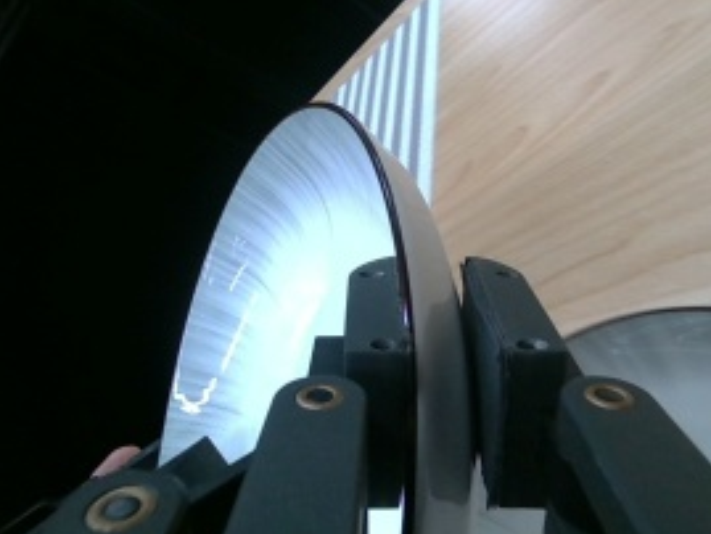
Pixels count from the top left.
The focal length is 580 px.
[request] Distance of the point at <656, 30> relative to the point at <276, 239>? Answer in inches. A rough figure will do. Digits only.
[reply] 8
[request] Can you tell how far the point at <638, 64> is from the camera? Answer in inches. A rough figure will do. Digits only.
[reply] 10
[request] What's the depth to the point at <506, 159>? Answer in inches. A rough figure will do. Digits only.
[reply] 12
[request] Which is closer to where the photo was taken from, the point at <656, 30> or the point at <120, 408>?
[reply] point at <656, 30>
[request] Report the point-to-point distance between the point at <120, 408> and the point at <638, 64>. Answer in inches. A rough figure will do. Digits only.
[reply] 49
